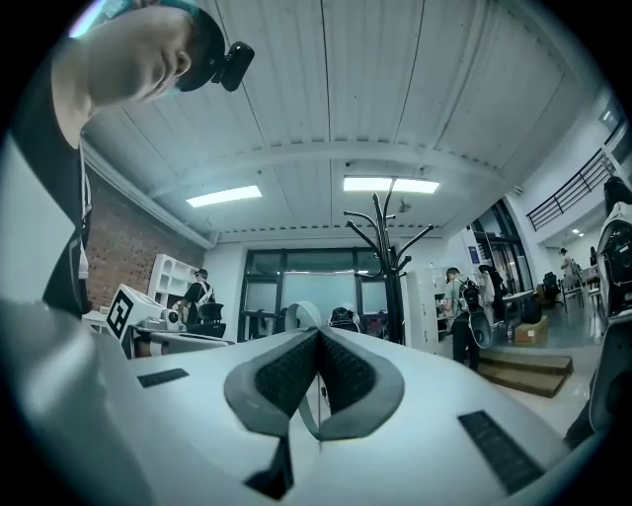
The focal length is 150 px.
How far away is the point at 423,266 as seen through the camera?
286.8 centimetres

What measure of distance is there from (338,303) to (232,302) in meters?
2.317

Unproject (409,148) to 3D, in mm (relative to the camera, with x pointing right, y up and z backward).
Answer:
(1052, 1225, -1370)

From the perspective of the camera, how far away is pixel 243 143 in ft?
4.601

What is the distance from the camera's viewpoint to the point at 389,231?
3121 mm

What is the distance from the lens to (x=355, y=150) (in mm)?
1390

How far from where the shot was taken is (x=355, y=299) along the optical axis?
3064 millimetres

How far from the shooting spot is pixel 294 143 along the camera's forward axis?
1.463 metres

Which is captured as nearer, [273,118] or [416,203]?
[273,118]

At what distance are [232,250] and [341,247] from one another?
264.5 centimetres

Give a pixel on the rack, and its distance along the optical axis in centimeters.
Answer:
[394,272], 51.6 centimeters

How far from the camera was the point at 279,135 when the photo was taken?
53.59 inches

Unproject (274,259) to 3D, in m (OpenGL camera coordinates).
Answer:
(-1.089, -0.131, -3.550)

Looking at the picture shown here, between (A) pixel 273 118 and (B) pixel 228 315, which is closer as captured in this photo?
(A) pixel 273 118

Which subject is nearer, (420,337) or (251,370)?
(251,370)

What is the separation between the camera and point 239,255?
332.5cm

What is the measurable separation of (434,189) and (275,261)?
132.24 inches

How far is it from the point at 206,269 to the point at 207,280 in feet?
0.959
